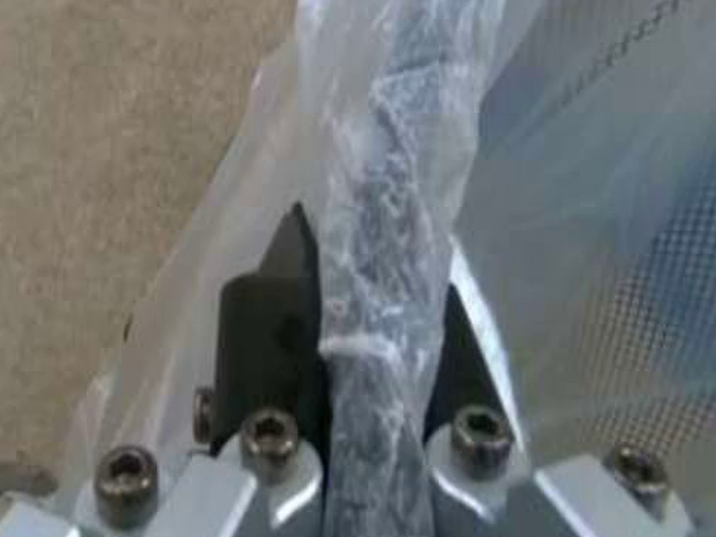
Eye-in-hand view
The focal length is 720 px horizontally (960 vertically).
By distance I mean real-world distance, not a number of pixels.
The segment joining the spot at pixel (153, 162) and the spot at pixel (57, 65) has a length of 0.079 meters.
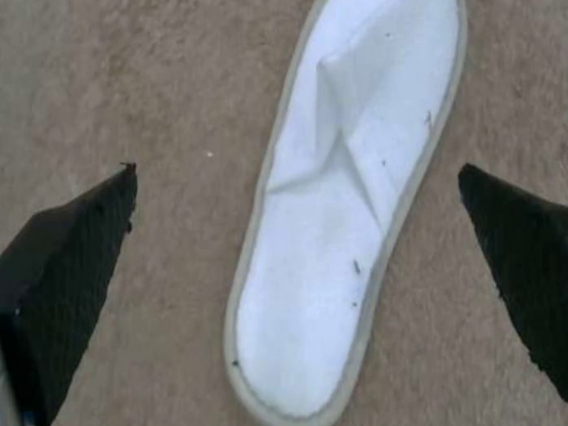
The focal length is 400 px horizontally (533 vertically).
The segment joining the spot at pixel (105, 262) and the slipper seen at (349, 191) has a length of 0.168 meters.
